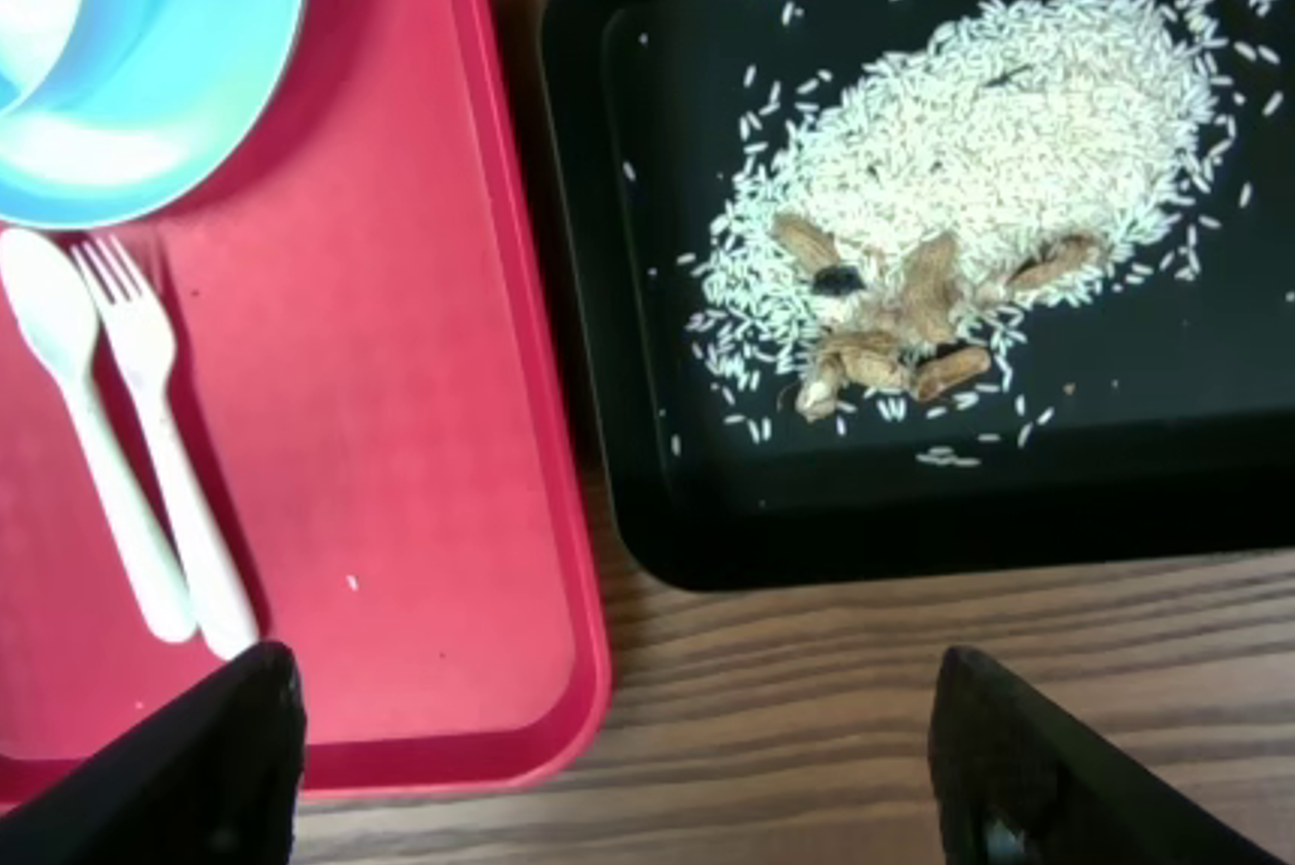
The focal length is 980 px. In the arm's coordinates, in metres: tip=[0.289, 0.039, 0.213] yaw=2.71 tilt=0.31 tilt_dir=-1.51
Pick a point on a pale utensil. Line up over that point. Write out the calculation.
Pale utensil: pixel (52, 302)
Spot straight below the gripper: (723, 337)
Gap right in the image ≈ -0.235 m
Gap up in the image ≈ 0.006 m
Image right, in the arm's axes = (cos(yaw), sin(yaw)) = (cos(2.71), sin(2.71)) = (-0.908, 0.418)
Image up, in the arm's axes = (-sin(yaw), cos(yaw)) = (-0.418, -0.908)
Move = gap right × image right + gap up × image up = -0.235 × (-0.908, 0.418) + 0.006 × (-0.418, -0.908) = (0.211, -0.104) m
Goal = tip + move = (0.289, 0.039) + (0.211, -0.104) = (0.500, -0.065) m
Length of the move = √(0.211² + (-0.104)²) = 0.235 m
Lined up already (within 0.02 m)? 0.235 ≥ 0.02, so no
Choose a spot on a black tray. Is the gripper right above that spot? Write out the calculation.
Black tray: pixel (1275, 423)
Spot straight below the gripper: (723, 337)
Gap right in the image ≈ 0.164 m
Gap up in the image ≈ -0.020 m
Image right, in the arm's axes = (cos(yaw), sin(yaw)) = (cos(2.71), sin(2.71)) = (-0.908, 0.418)
Image up, in the arm's axes = (-sin(yaw), cos(yaw)) = (-0.418, -0.908)
Move = gap right × image right + gap up × image up = 0.164 × (-0.908, 0.418) + (-0.020) × (-0.418, -0.908) = (-0.141, 0.087) m
Goal = tip + move = (0.289, 0.039) + (-0.141, 0.087) = (0.148, 0.126) m
Length of the move = √((-0.141)² + 0.087²) = 0.166 m
Lined up (within 0.02 m)? 0.166 ≥ 0.02, so no
